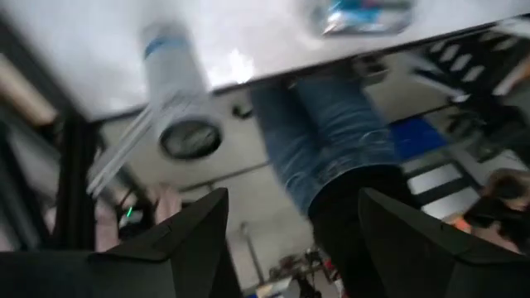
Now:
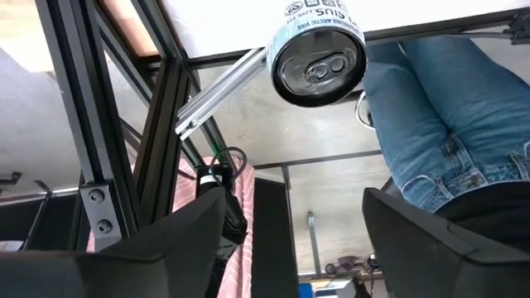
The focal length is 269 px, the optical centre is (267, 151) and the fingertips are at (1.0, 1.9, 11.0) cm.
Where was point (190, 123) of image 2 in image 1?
[99, 181]
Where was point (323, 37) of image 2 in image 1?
[187, 123]
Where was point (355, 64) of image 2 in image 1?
[214, 133]
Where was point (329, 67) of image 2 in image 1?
[198, 136]
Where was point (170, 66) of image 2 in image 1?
[73, 133]
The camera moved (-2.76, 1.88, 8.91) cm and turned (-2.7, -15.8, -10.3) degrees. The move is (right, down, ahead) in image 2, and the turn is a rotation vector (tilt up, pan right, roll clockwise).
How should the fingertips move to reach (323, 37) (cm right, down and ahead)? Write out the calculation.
Same point in image 1: (187, 123)
Lens distortion: small
With the camera's turn undone = (187, 123) rotated by (2.7, 15.8, 10.3) degrees = (270, 105)
Disparity in y = 105 - 37 = 68 px
Pixels from centre = 105 - 151 = -46 px
Depth = (focal length * move down - pixels from centre * move ahead) / disparity = (269 * 1.88 - (-46) * 8.91) / 68 = (505.72 - (-409.86)) / 68 = 915.58 / 68 = 13.5 cm
Right of the camera = (x - centre x) * depth / focal length = (323 - 267) * 13.5 / 269 = 2.8 cm
Down from the camera = (y - centre y) * depth / focal length = (37 - 151) * 13.5 / 269 = -5.7 cm
From the fingertips = (right, down, depth) - fingertips = (2.8, -5.7, 13.5) - (1.0, 1.9, 11.0) = (1.8, -7.6, 2.5) cm
Would closing now pinch that exact spot? no
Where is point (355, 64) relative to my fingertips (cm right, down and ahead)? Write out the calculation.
Same point in image 1: (214, 133)
Lens distortion: small
With the camera's turn undone = (214, 133) rotated by (2.7, 15.8, 10.3) degrees = (294, 118)
Disparity in x = 294 - 355 = -61 px
Pixels from centre = 294 - 267 = 27 px
Depth = (focal length * move right - pixels from centre * move ahead) / disparity = (269 * (-2.76) - 27 * 8.91) / (-61) = (-742.44 - 240.57) / (-61) = -983.01 / (-61) = 16.1 cm
Right of the camera = (x - centre x) * depth / focal length = (355 - 267) * 16.1 / 269 = 5.3 cm
Down from the camera = (y - centre y) * depth / focal length = (64 - 151) * 16.1 / 269 = -5.2 cm
From the fingertips = (right, down, depth) - fingertips = (5.3, -5.2, 16.1) - (1.0, 1.9, 11.0) = (4.3, -7.1, 5.1) cm
Would closing now pinch that exact spot? no
